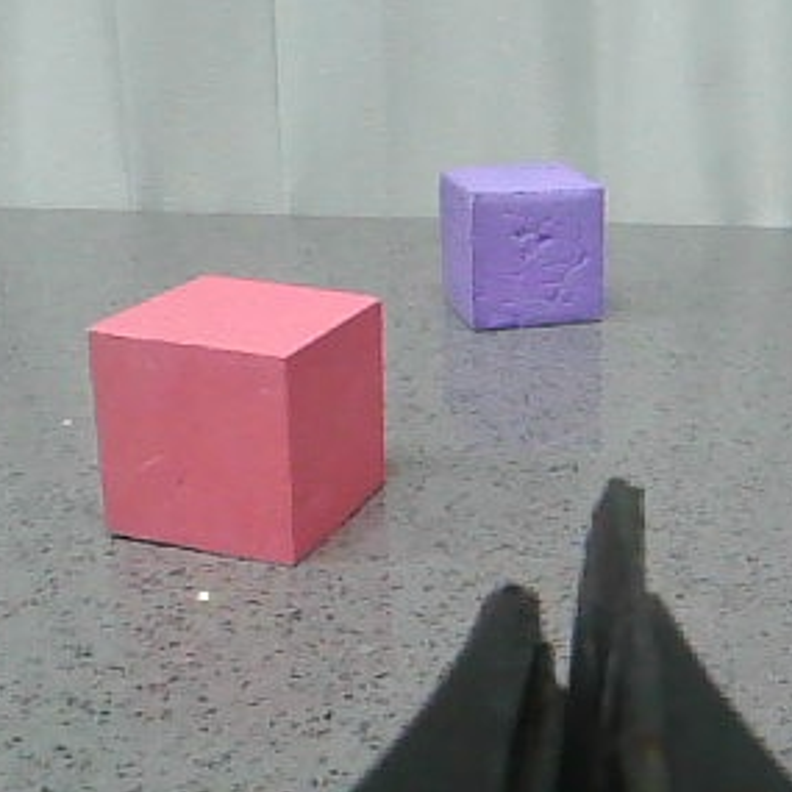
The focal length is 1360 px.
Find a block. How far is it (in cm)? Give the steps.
Position in the image: (237, 390)
Edge pixels: (99, 422), (383, 417)
Size in pixels = √((383 − 99)² + (422 − 417)²) = 284 px
Real size ≈ 8.1 cm
Depth = focal length × real size / size in pixels = 1360 × 8.1 / 284 = 38.8 cm
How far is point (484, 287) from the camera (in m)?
0.58
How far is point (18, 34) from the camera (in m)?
0.78
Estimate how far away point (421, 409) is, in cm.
49.1
